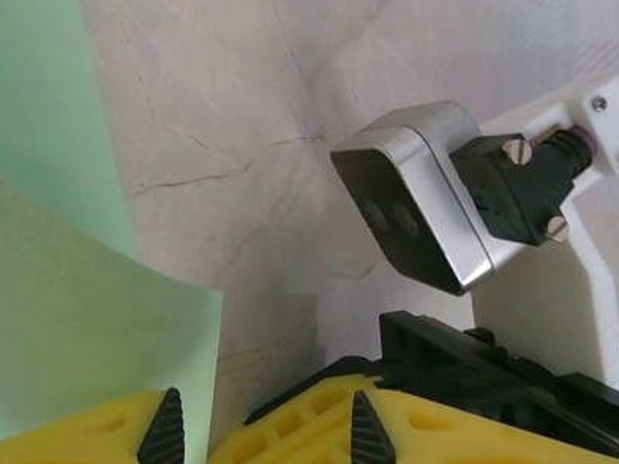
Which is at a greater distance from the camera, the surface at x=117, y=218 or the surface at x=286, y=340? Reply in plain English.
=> The surface at x=286, y=340, it's more distant.
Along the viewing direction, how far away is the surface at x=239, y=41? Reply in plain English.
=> 16.1cm or so.
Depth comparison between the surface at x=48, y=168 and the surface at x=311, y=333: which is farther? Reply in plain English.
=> I'd go with the surface at x=311, y=333.
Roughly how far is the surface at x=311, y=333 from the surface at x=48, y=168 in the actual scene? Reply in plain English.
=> ~10.4cm
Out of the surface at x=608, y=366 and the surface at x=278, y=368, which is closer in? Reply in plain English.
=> The surface at x=608, y=366 is closer.
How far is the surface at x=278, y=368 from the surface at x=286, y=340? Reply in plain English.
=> Approximately 0.9cm.
